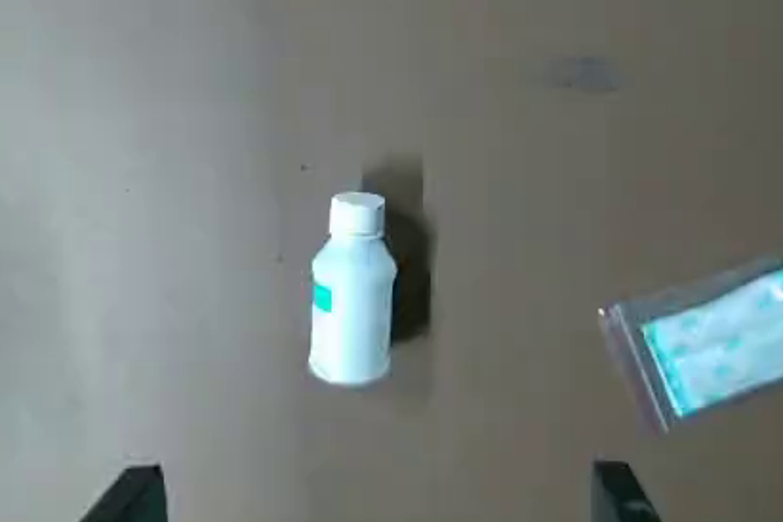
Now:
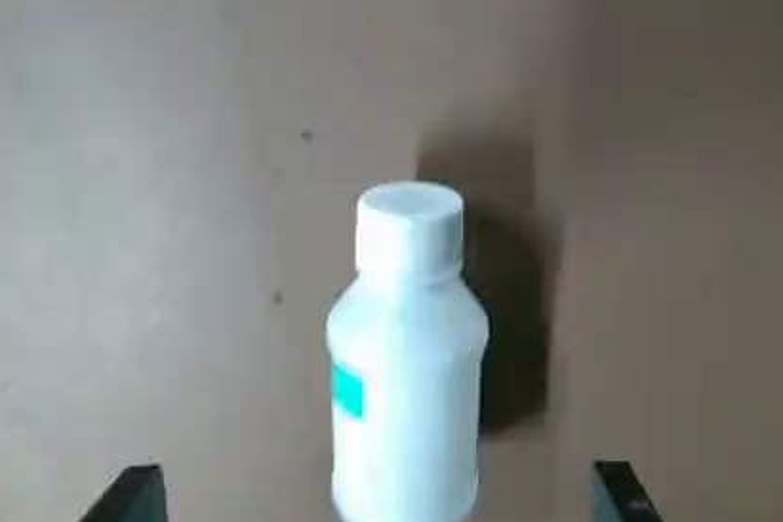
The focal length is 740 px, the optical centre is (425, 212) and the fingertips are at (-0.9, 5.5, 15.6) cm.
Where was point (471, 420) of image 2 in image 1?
[387, 316]
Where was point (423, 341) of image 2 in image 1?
[364, 270]
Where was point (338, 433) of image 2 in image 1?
[314, 324]
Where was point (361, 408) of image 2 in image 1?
[329, 306]
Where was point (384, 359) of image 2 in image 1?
[343, 279]
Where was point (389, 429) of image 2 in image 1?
[344, 319]
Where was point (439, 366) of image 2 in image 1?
[372, 285]
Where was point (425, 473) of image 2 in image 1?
[361, 344]
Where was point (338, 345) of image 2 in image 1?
[317, 273]
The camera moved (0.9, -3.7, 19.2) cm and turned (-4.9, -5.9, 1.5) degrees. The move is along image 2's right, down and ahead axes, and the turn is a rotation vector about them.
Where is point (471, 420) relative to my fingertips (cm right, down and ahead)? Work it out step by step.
In image 1: (387, 316)
Lens distortion: small
Corrected for the turn = (387, 316) rotated by (4.9, 5.9, -1.5) degrees = (465, 252)
Parallax in y = 252 - 420 = -168 px
Pixels from centre = 252 - 212 = 40 px
Depth = (focal length * move down - pixels from centre * move ahead) / parallax = (740 * (-3.7) - 40 * 19.2) / (-168) = (-2738 - 768) / (-168) = -3506 / (-168) = 20.9 cm
Right of the camera = (x - centre x) * depth / focal length = (471 - 425) * 20.9 / 740 = 1.3 cm
Down from the camera = (y - centre y) * depth / focal length = (420 - 212) * 20.9 / 740 = 5.9 cm
From the fingertips = (right, down, depth) - fingertips = (1.3, 5.9, 20.9) - (-0.9, 5.5, 15.6) = (2.2, 0.4, 5.3) cm
Between the fingers? no
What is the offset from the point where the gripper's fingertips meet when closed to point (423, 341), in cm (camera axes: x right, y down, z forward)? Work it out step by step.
In image 1: (364, 270)
Lens distortion: small
Corrected for the turn = (364, 270) rotated by (4.9, 5.9, -1.5) degrees = (441, 207)
Parallax in y = 207 - 341 = -134 px
Pixels from centre = 207 - 212 = -5 px
Depth = (focal length * move down - pixels from centre * move ahead) / parallax = (740 * (-3.7) - (-5) * 19.2) / (-134) = (-2738 - (-96)) / (-134) = -2642 / (-134) = 19.7 cm
Right of the camera = (x - centre x) * depth / focal length = (423 - 425) * 19.7 / 740 = -0.1 cm
Down from the camera = (y - centre y) * depth / focal length = (341 - 212) * 19.7 / 740 = 3.4 cm
From the fingertips = (right, down, depth) - fingertips = (-0.1, 3.4, 19.7) - (-0.9, 5.5, 15.6) = (0.8, -2.1, 4.1) cm
Between the fingers? no
